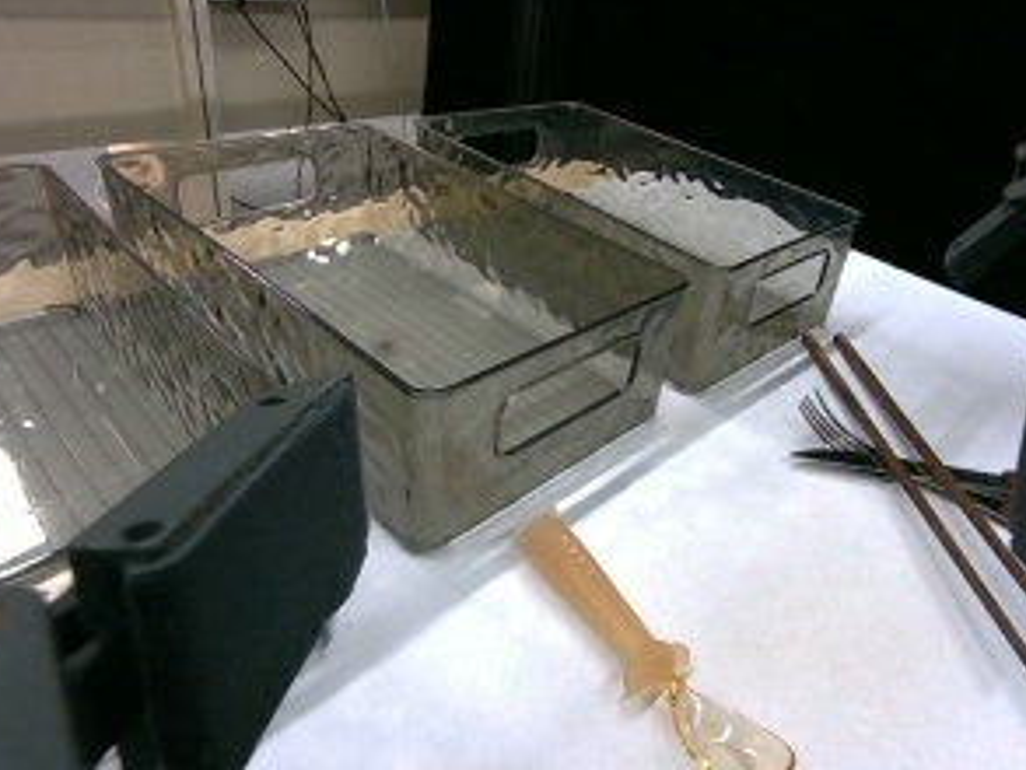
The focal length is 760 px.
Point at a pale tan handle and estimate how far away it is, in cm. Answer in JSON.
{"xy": [653, 656], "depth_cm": 25.5}
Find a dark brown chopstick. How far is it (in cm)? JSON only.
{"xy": [884, 456], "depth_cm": 37.1}
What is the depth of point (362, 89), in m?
1.618
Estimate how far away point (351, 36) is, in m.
1.549
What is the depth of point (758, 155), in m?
1.163
